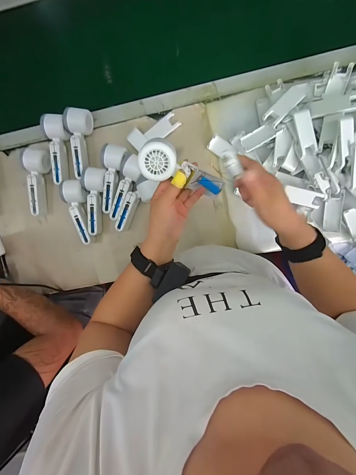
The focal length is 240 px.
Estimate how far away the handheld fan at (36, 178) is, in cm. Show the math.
Edges: (34, 148), (43, 216)
True size ≈ 17.9 cm
Size in the image = √((43 − 34)² + (216 − 148)²) = 69 px
Distance = focal length × true size ÷ size in the image = 240 × 17.9 ÷ 69 = 62.3 cm
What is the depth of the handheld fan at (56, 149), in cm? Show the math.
Edges: (51, 113), (66, 179)
True size ≈ 17.3 cm
Size in the image = √((66 − 51)² + (179 − 113)²) = 68 px
Distance = focal length × true size ÷ size in the image = 240 × 17.3 ÷ 68 = 61.1 cm
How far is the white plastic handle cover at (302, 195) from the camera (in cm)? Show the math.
Edges: (284, 188), (324, 198)
True size ≈ 10.1 cm
Size in the image = √((324 − 284)² + (198 − 188)²) = 41 px
Distance = focal length × true size ÷ size in the image = 240 × 10.1 ÷ 41 = 59.1 cm
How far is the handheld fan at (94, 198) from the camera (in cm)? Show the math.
Edges: (94, 167), (90, 235)
True size ≈ 17.5 cm
Size in the image = √((94 − 90)² + (235 − 167)²) = 68 px
Distance = focal length × true size ÷ size in the image = 240 × 17.5 ÷ 68 = 61.8 cm
